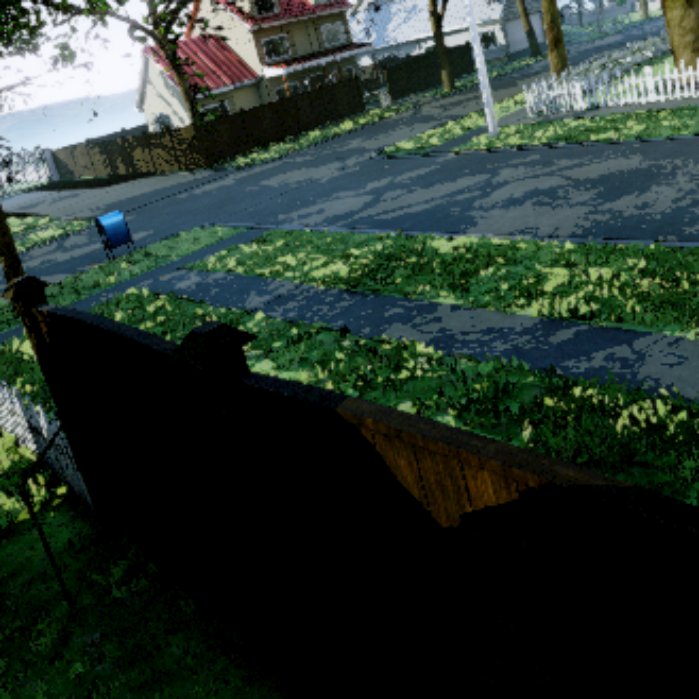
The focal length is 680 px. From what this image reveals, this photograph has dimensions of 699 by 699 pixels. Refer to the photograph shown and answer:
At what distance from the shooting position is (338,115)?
37439 mm

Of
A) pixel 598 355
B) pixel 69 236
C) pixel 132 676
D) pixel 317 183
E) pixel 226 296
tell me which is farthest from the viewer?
pixel 69 236

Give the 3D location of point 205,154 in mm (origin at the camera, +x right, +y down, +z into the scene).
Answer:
(-7168, -9745, 32189)

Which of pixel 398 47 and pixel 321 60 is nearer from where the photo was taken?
pixel 321 60

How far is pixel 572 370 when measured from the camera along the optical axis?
744 centimetres

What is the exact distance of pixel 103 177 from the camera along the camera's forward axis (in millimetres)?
40973

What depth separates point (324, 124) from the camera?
121ft

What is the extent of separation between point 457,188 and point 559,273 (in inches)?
281

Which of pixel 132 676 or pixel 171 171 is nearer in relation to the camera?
pixel 132 676

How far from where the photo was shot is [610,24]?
2195 inches

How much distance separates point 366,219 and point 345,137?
1649 cm

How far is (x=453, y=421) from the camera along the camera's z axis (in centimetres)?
678

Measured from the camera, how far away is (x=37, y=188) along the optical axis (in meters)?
46.0

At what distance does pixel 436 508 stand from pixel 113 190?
3475 centimetres

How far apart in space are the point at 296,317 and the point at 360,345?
1530mm

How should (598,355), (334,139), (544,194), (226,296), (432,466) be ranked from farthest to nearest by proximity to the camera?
(334,139), (544,194), (226,296), (598,355), (432,466)

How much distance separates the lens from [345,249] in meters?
13.9

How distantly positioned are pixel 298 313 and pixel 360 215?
6.07m

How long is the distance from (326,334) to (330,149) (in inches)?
784

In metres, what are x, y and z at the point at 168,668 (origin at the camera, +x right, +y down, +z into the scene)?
(-1.24, 2.09, 5.06)

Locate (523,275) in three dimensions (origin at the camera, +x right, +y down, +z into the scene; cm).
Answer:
(258, -117, 1012)

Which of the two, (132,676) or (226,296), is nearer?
(132,676)

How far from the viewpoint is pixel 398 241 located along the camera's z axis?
44.3 feet
